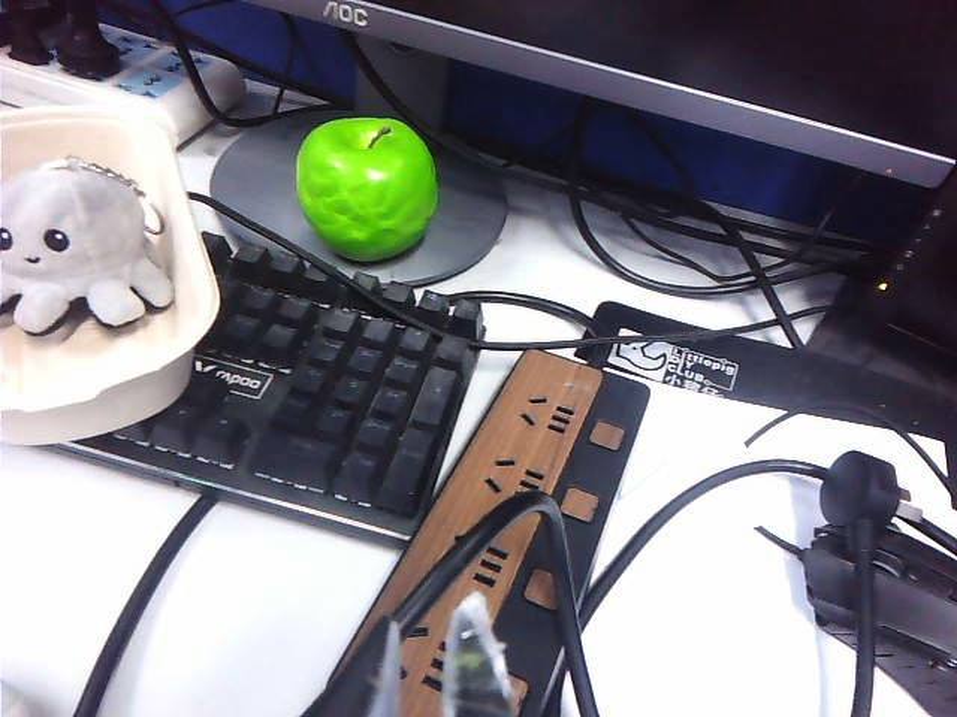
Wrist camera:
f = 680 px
so is the green apple seen at <367, 187> left of the tool tip or what
(Y/N) Y
how much do we shift the wrist sideways to center the fingers on the octopus seen at <75, 242> 16.7 centimeters to the left
Tell me the distance from the viewpoint to the octopus seen at <75, 242>. 28.5 centimeters
Tell me how much farther the gripper must advance to line up with the green apple seen at <367, 187>. 29.3 centimeters
